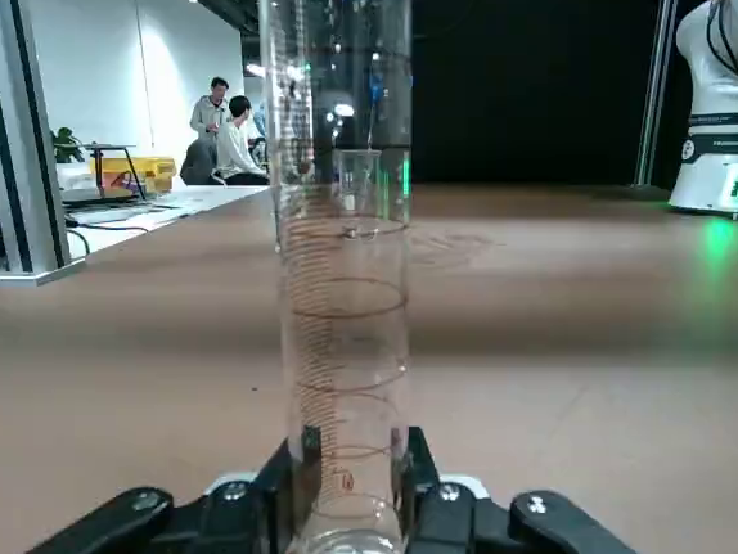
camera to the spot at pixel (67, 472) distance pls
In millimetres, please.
207

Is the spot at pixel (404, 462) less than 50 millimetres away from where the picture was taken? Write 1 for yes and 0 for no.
0

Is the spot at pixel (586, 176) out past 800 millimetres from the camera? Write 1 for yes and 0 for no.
1

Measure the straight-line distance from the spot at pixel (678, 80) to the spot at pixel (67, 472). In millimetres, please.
1825

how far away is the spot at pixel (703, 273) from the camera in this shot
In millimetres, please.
515

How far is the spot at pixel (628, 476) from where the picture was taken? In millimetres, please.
196

